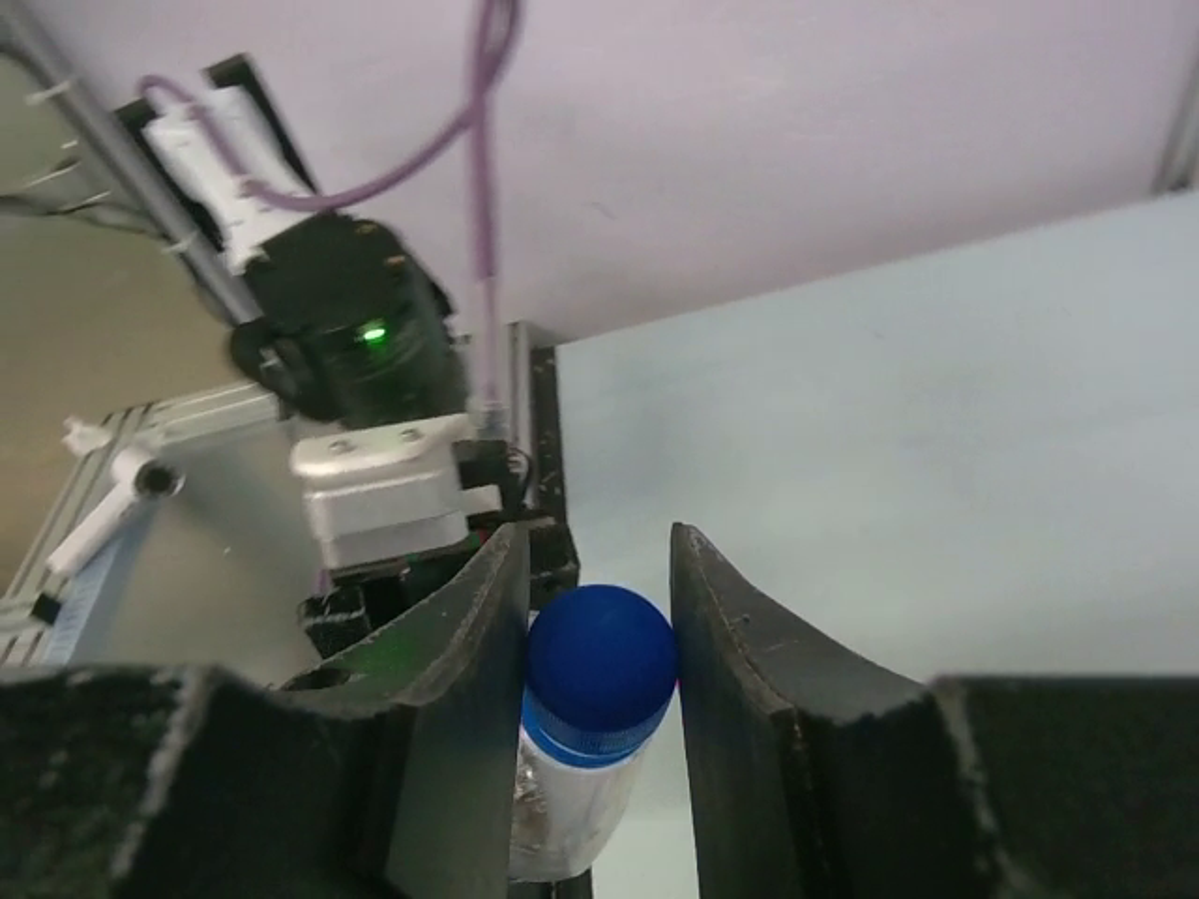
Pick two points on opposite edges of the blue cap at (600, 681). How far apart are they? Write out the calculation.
Physical size ≈ 3.3 cm
Endpoints: (594, 764), (607, 587)
Apparent size = √((607 − 594)² + (764 − 587)²) = 177 px
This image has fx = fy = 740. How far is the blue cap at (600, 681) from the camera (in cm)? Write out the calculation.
Depth = focal length × physical size ÷ apparent size = 740 × 3.3 ÷ 177 = 13.8 cm
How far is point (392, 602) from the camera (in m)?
0.256
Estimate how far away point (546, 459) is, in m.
0.724
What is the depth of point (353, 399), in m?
0.273
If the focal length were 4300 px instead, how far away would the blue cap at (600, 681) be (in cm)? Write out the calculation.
Depth = focal length × physical size ÷ apparent size = 4300 × 3.3 ÷ 177 = 80.2 cm
